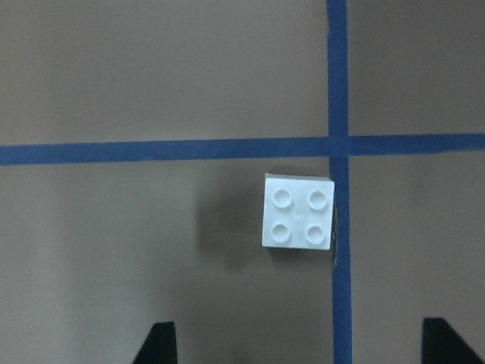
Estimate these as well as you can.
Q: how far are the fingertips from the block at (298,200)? My estimate: 55 mm.
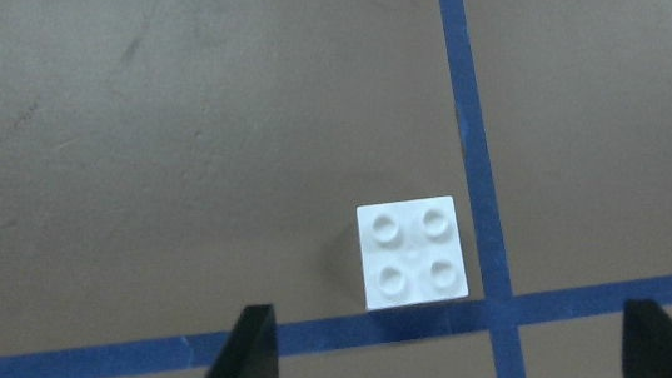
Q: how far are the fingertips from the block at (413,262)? My estimate: 25 mm.
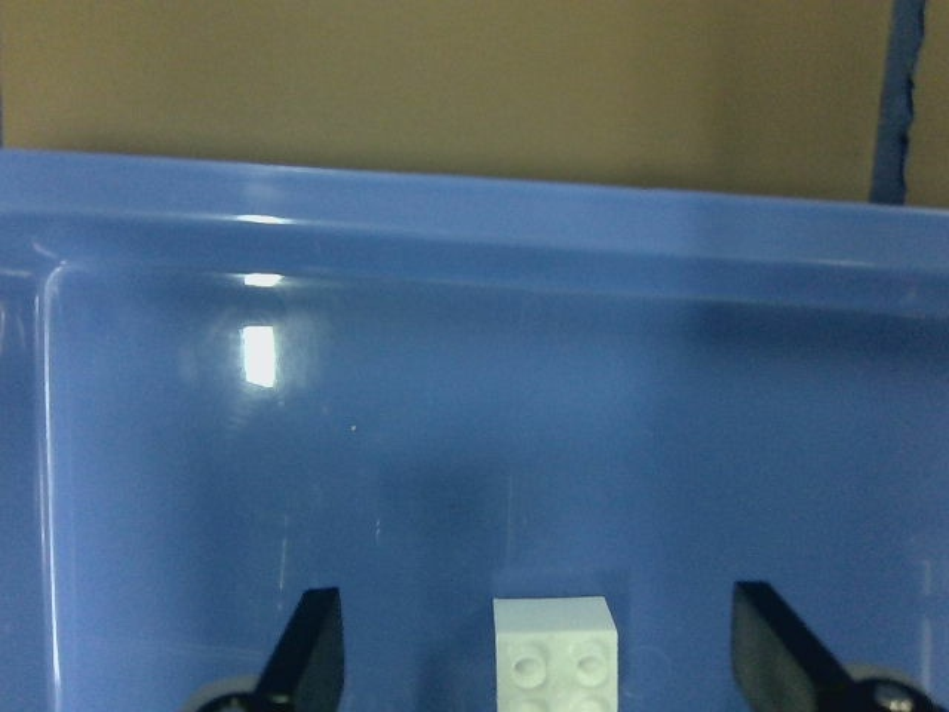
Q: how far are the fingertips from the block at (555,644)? My estimate: 22 mm.
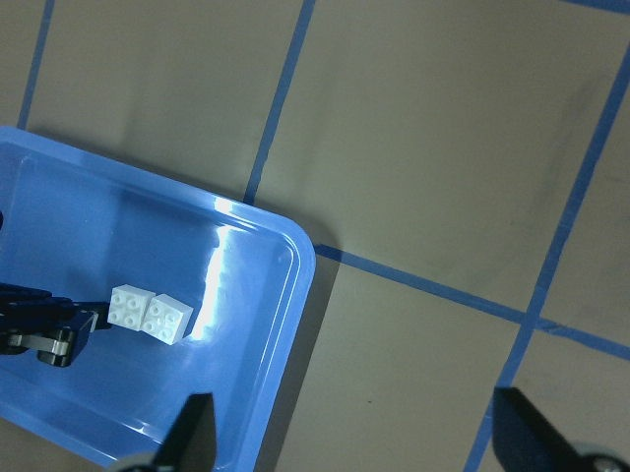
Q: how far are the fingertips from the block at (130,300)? My estimate: 295 mm.
